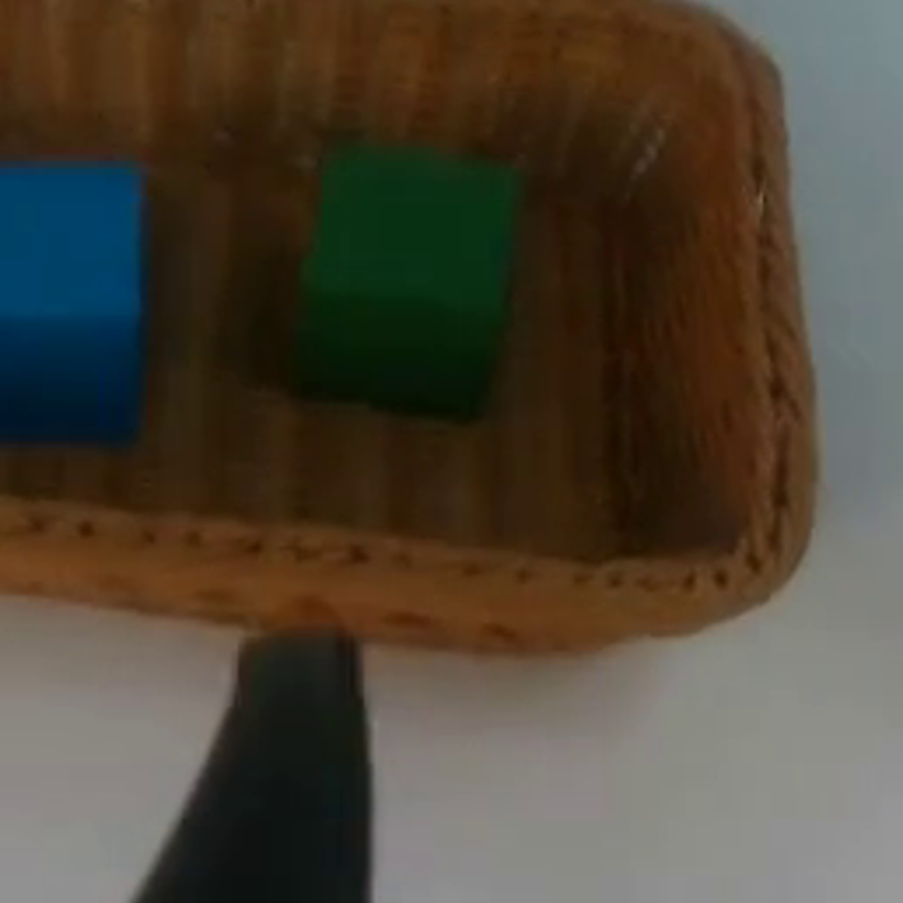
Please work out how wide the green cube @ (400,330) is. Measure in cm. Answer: Around 4.9 centimeters.
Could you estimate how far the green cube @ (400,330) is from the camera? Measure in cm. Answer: Around 52.7 centimeters.
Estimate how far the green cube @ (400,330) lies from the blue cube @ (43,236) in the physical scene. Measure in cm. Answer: Around 9.1 centimeters.
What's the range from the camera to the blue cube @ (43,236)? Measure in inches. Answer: Around 20.6 inches.
